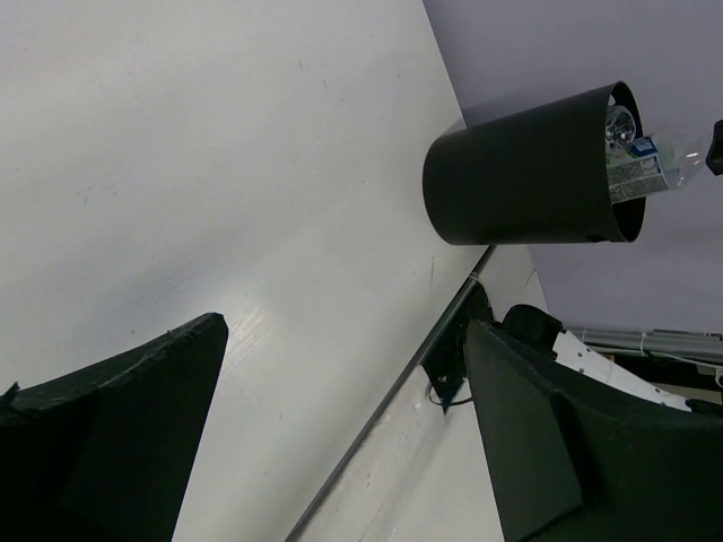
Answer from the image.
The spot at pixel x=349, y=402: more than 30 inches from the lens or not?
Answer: No
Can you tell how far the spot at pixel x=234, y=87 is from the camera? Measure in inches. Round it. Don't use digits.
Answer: Seventeen inches
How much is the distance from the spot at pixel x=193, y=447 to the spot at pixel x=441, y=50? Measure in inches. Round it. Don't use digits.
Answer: Twenty-nine inches
